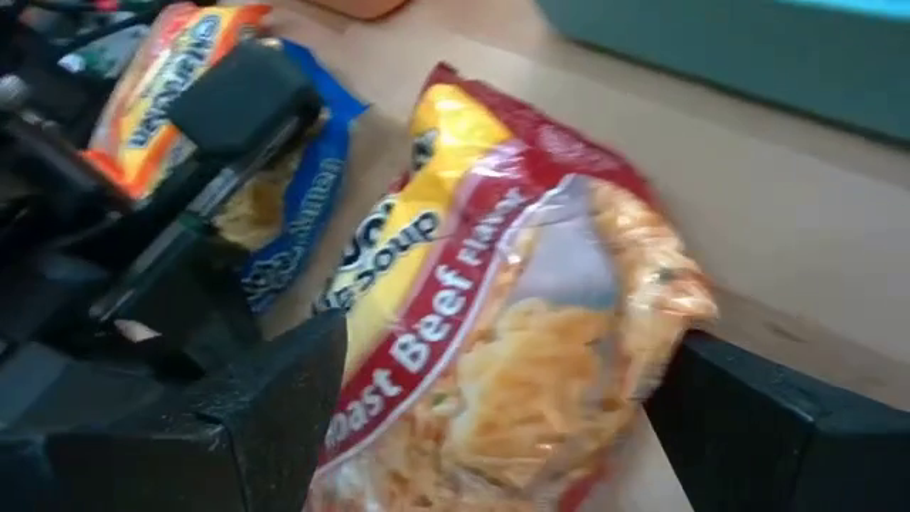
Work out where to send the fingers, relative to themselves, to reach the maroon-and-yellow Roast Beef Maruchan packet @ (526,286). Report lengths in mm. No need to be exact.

right: 5 mm, then up: 15 mm, then back: 8 mm

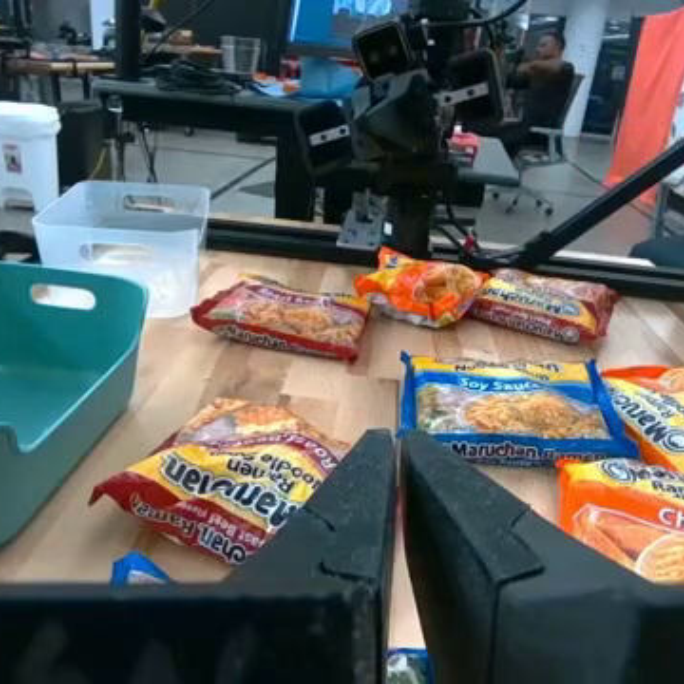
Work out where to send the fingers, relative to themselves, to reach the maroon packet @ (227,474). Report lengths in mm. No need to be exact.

left: 68 mm, then down: 108 mm, then forward: 170 mm

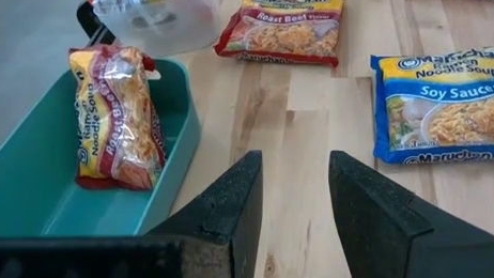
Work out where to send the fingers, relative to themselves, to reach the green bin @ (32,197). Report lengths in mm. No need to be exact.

left: 223 mm, then down: 131 mm, then forward: 169 mm

